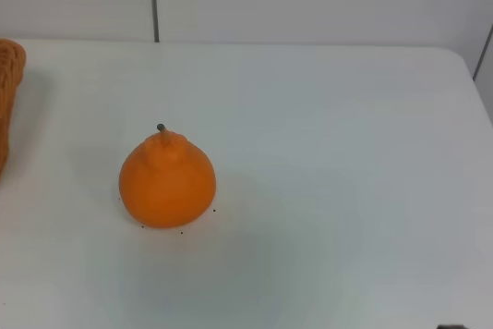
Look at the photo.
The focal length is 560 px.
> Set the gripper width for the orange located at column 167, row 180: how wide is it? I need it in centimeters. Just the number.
8.1
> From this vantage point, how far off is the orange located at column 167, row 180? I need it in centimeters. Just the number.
45.4
